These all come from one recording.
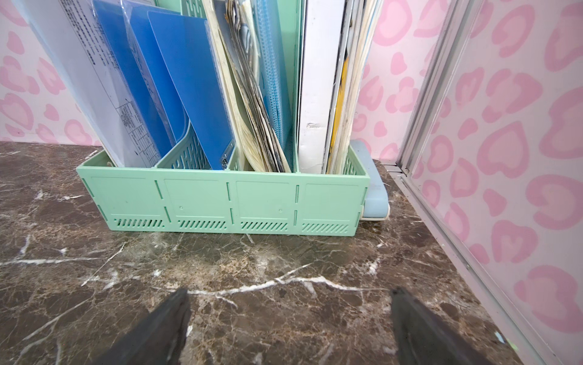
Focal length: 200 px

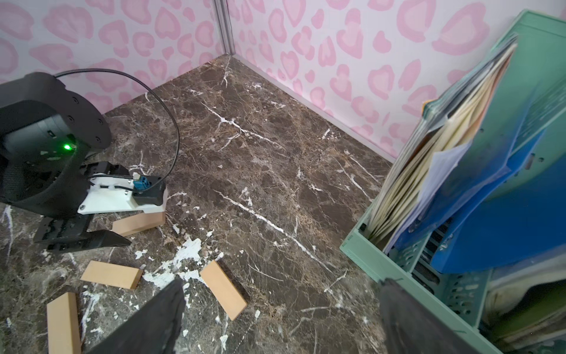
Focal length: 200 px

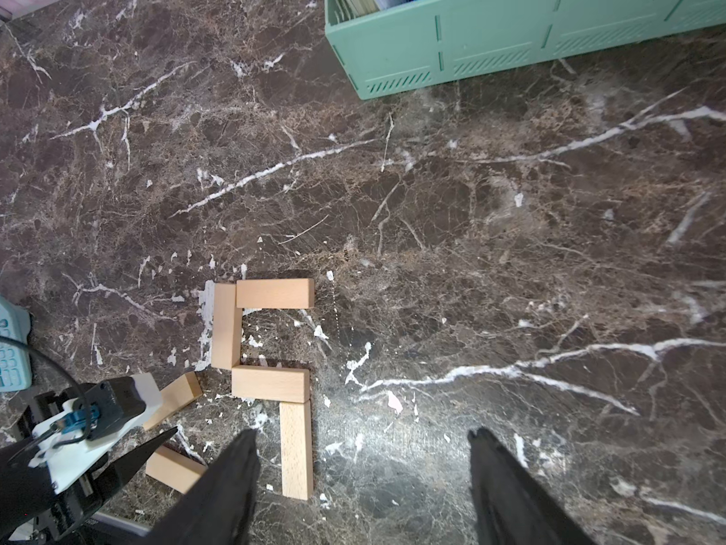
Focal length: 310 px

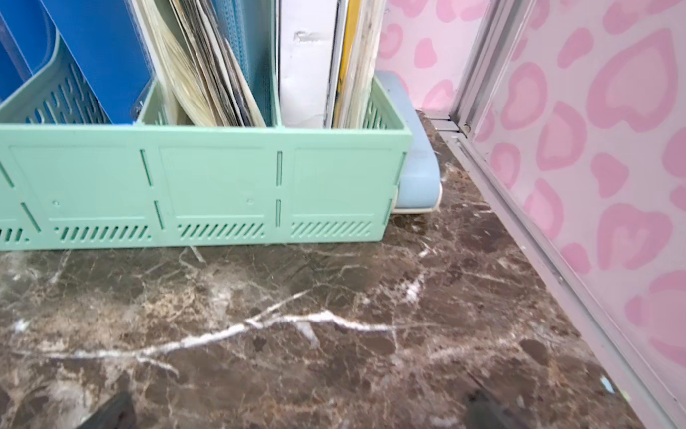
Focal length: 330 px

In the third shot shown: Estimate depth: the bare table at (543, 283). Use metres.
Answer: 0.263
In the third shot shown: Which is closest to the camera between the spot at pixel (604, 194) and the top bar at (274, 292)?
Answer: spot at pixel (604, 194)
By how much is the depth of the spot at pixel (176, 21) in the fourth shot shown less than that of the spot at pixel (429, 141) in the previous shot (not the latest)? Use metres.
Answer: 0.105
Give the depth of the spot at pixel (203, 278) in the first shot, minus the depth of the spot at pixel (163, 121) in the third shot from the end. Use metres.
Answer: -0.309
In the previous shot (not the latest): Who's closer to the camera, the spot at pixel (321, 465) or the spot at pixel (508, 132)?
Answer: spot at pixel (508, 132)
